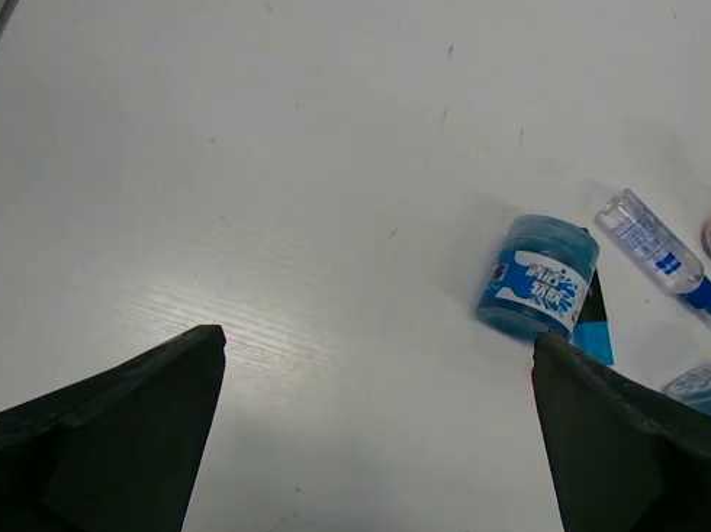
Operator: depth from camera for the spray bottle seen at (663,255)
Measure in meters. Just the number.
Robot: 0.405
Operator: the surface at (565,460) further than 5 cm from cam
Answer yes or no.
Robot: Yes.
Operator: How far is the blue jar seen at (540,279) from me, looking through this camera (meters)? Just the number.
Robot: 0.349
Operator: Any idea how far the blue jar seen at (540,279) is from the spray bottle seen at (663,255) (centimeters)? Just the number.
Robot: 12.7
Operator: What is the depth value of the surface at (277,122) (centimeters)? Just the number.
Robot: 41.0
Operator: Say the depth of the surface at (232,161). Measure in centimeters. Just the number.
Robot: 39.9
